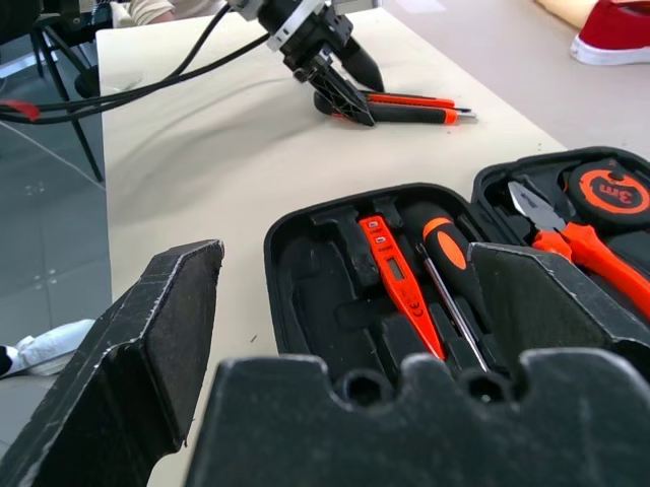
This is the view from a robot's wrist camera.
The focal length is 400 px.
distance camera to the orange tester pen at (401, 284) (millimeters) = 237
d(the screwdriver at (447, 254), the orange tester pen at (401, 284)) (millimeters) = 36
distance from camera to the point at (284, 253) (millimeters) = 261
the point at (246, 330) depth from viewpoint (millimeters) = 243
range to the screwdriver at (447, 254) (millimeters) = 247
